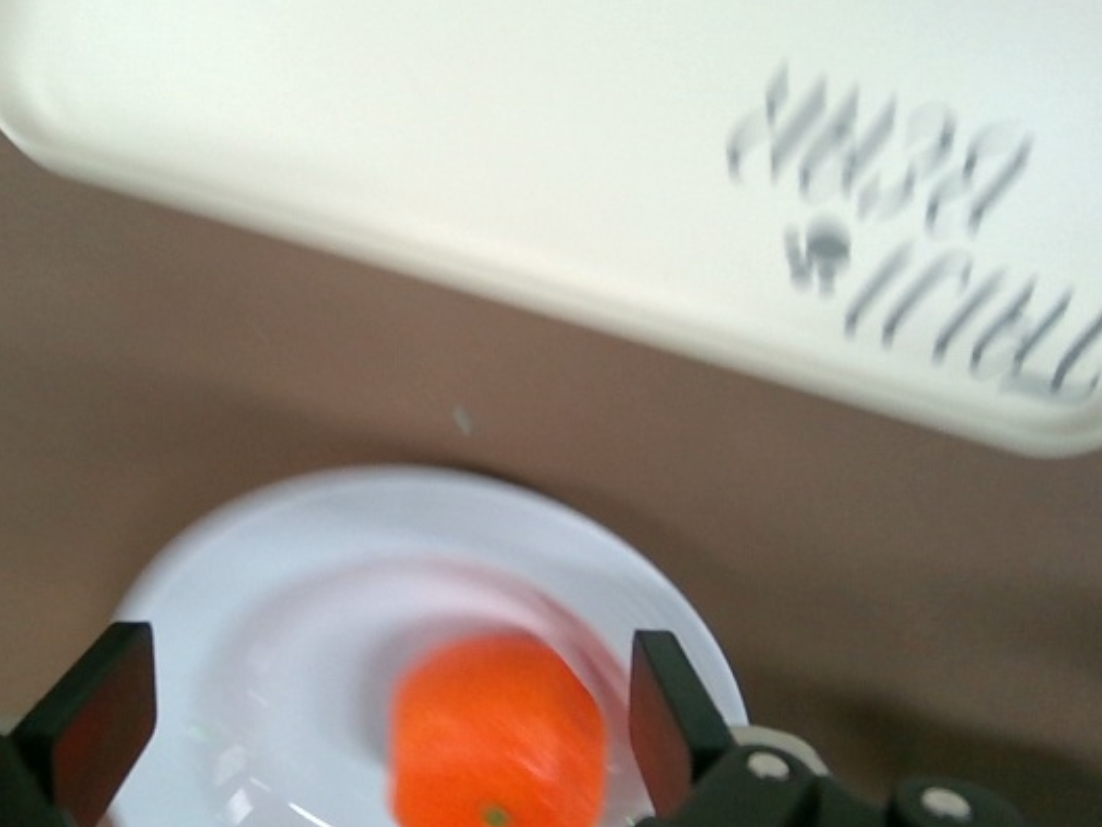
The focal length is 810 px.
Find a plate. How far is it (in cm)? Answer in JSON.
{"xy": [286, 608], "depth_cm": 27.9}
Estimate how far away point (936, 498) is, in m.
0.262
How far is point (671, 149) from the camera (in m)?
0.243
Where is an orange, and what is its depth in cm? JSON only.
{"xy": [495, 725], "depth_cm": 24.5}
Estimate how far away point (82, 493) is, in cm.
29.4
